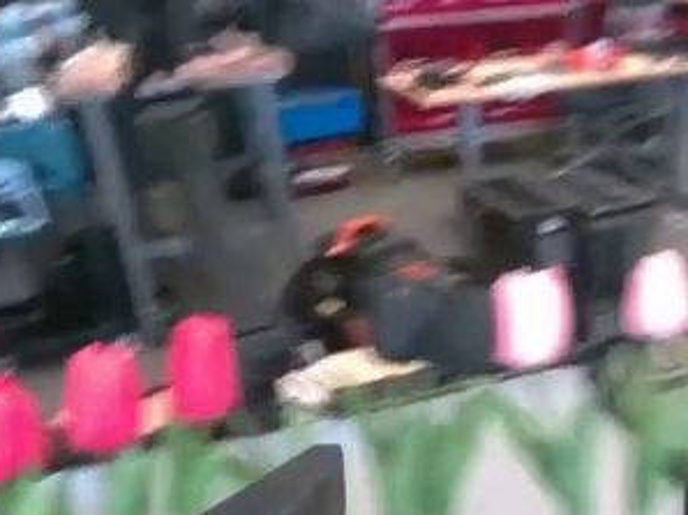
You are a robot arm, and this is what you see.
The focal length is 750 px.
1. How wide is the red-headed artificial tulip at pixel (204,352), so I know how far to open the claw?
I'd say 33 millimeters.
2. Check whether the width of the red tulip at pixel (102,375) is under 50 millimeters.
yes
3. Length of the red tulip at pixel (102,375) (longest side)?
About 47 millimeters.
